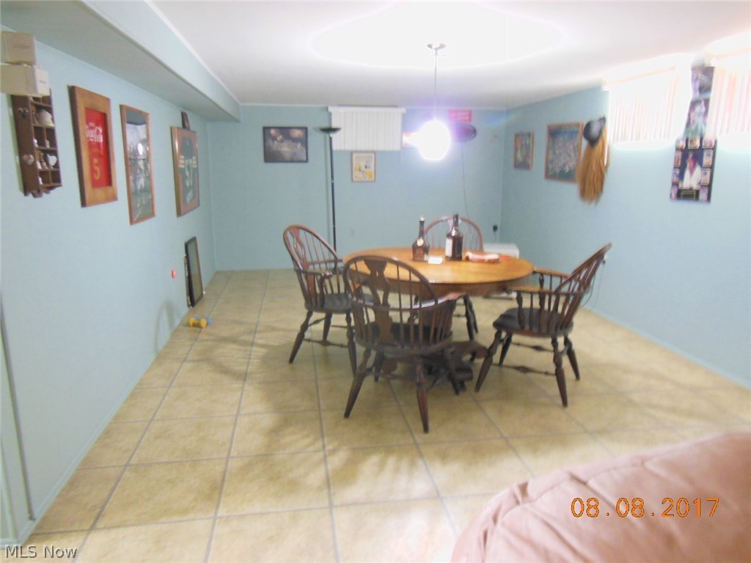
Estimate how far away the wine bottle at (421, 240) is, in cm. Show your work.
Endpoints: (421, 217), (421, 261)
Actual span ≈ 30.3 cm
Span in the image = 261 − 217 = 44 px
Focal length ≈ 540 px
Depth = focal length × actual span / span in the image = 540 × 30.3 / 44 = 371.9 cm
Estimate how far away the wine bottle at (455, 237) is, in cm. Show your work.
Endpoints: (454, 214), (453, 260)
Actual span ≈ 31.7 cm
Span in the image = √((454 − 453)² + (260 − 214)²) = 46 px
Depth = focal length × actual span / span in the image = 540 × 31.7 / 46 = 372.1 cm
